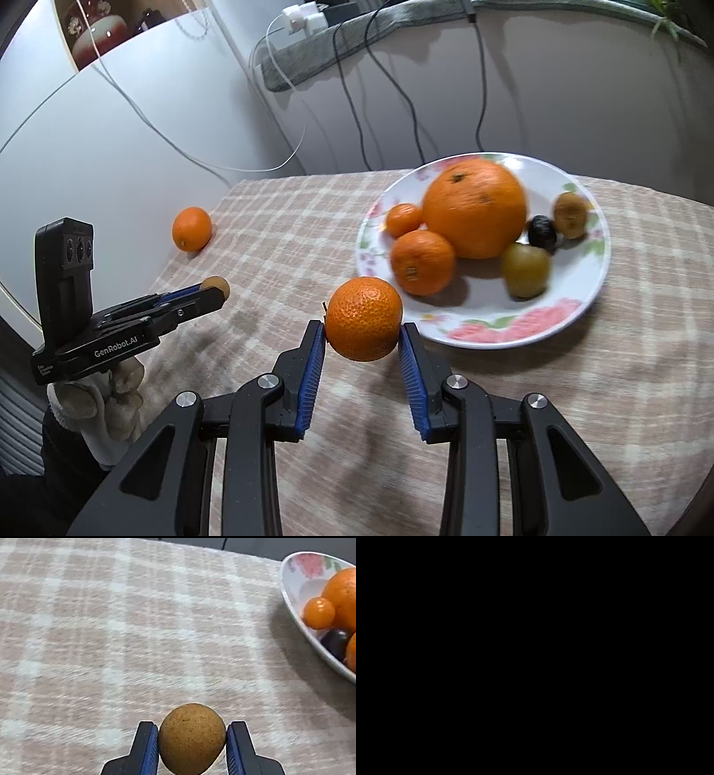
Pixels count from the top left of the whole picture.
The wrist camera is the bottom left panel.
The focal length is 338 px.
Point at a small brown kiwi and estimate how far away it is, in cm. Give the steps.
Location: (191, 740)
Edges: (170, 770), (210, 708)
Apparent size = √((210 - 170)² + (770 - 708)²) = 74 px
Real size ≈ 2.6 cm
Depth = focal length · real size / apparent size = 338 · 2.6 / 74 = 11.9 cm
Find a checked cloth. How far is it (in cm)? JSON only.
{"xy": [24, 665], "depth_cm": 17.1}
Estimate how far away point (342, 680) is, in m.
0.24
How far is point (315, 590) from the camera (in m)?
0.29
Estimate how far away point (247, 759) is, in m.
0.10
